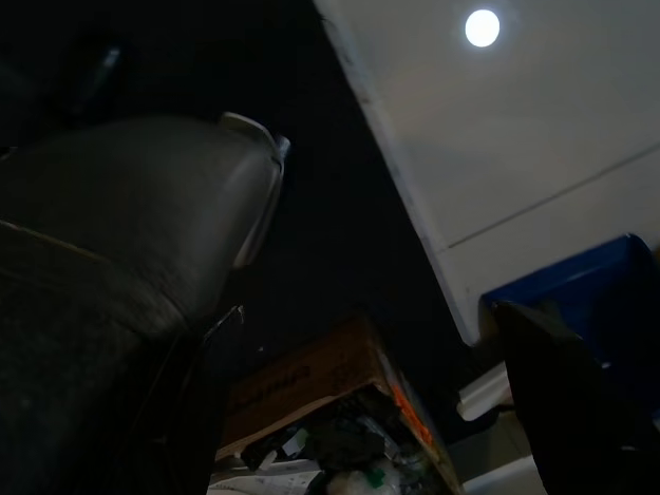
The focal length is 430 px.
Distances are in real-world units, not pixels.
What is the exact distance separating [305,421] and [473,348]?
319mm

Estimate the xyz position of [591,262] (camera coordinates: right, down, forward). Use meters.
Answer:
(0.406, 0.023, 0.660)

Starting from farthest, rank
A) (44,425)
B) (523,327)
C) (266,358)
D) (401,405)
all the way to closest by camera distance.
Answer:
(266,358), (401,405), (523,327), (44,425)

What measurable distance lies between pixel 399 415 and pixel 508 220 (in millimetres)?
343

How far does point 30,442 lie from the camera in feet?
0.225

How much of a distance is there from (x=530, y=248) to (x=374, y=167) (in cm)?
28.1

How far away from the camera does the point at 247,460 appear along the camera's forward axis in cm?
51.7

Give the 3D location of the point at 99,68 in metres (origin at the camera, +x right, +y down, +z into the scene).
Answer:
(-0.288, -0.224, 0.527)

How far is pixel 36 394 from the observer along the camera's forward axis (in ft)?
0.262

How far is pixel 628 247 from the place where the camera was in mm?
648

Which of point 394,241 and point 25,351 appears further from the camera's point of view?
point 394,241

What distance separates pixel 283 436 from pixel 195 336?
18.92 inches

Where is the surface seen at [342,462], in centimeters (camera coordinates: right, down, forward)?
(1.5, 26.1, 51.8)

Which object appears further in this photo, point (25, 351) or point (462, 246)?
point (462, 246)

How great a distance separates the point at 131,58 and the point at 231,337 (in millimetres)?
547

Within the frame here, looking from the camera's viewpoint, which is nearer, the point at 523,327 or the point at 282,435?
the point at 523,327

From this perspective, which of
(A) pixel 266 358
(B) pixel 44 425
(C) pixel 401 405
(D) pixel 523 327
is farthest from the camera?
(A) pixel 266 358

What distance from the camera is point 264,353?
2.211 feet

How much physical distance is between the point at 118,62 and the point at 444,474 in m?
0.650

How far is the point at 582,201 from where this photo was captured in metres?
0.640

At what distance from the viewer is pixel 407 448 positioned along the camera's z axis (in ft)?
1.730

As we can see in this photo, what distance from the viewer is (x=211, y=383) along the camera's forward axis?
8.9cm

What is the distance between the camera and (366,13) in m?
0.538
